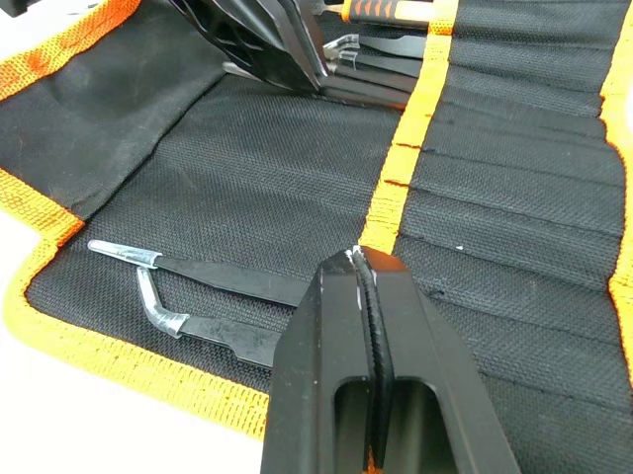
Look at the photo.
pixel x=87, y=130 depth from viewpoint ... 15.0 centimeters.
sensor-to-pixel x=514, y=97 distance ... 14.8 centimeters.
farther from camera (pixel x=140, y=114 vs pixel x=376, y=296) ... Pixel x=140, y=114.
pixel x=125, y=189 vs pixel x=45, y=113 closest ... Pixel x=125, y=189.
